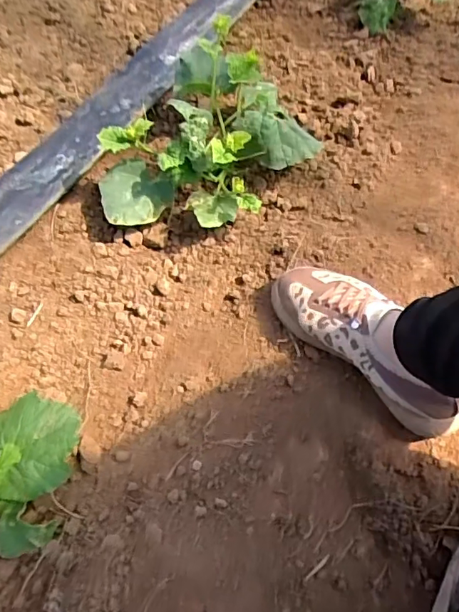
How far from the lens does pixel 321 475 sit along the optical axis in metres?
0.548

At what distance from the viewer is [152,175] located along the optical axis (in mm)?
712

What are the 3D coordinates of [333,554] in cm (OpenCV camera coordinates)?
(10.6, 25.0, 52.9)

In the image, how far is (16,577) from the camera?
560mm

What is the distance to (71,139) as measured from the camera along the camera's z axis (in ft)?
2.537

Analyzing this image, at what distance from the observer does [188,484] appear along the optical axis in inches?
21.62

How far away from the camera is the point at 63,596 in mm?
493

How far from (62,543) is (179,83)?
0.600m

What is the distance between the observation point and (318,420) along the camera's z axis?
1.816 ft

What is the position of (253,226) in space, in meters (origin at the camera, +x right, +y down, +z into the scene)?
(0.033, -0.110, 0.702)

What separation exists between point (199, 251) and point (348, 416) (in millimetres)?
295

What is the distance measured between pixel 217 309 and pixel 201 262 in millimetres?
74

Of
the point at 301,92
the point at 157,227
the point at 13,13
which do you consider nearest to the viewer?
the point at 157,227

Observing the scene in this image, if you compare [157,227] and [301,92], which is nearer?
[157,227]

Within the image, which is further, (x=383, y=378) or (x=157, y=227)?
(x=157, y=227)

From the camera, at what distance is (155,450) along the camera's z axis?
1.890ft

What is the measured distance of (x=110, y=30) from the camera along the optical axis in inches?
35.65

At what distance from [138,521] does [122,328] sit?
0.226 meters

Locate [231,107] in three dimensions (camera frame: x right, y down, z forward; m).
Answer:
(0.004, -0.319, 0.806)

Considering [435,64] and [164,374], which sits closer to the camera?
[164,374]

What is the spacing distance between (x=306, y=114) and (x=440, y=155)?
0.212 meters

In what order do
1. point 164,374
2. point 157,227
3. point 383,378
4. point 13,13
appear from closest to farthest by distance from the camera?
1. point 383,378
2. point 164,374
3. point 157,227
4. point 13,13

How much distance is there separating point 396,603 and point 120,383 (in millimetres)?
376
